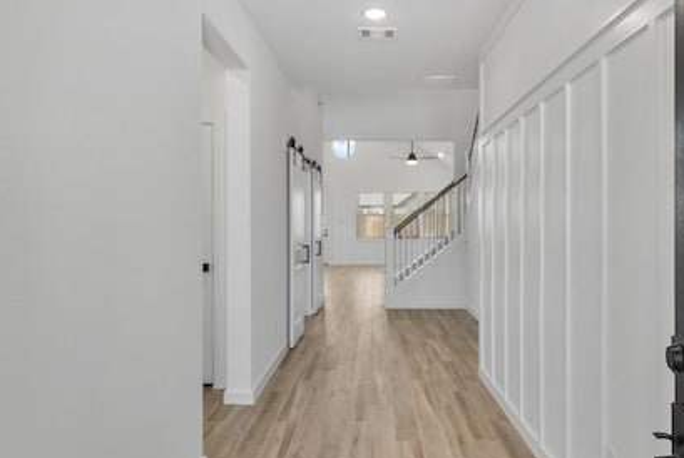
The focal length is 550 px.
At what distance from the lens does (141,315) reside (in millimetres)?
2089

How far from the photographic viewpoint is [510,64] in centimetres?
351

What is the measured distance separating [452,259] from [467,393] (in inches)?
151

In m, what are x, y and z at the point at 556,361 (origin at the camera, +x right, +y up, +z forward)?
(1.05, -0.65, 2.67)

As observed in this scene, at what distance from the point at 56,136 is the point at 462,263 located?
683cm

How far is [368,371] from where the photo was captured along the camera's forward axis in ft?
15.6

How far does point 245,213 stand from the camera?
12.8 ft

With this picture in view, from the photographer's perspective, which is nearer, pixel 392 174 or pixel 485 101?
pixel 485 101

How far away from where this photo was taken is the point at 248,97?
3.91m

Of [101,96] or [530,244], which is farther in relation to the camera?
[530,244]

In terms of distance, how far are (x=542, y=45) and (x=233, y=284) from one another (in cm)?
251

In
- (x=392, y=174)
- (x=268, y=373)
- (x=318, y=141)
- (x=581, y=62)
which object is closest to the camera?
(x=581, y=62)

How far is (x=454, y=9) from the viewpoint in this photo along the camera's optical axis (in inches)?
140

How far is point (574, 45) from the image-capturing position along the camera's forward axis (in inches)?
92.0

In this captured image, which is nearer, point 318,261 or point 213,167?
point 213,167

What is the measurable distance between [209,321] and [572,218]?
290 cm

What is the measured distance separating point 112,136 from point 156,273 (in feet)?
2.01

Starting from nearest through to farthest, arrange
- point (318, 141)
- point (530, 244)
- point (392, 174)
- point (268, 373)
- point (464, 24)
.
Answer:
1. point (530, 244)
2. point (464, 24)
3. point (268, 373)
4. point (318, 141)
5. point (392, 174)

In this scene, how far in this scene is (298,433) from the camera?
3.42 meters

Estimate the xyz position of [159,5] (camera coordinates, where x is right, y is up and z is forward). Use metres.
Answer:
(-0.73, 0.90, 2.22)

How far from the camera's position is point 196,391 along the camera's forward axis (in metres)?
2.75

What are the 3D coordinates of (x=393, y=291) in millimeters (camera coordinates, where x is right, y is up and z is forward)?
(758, -899, 7920)

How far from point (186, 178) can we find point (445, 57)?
2.96 metres
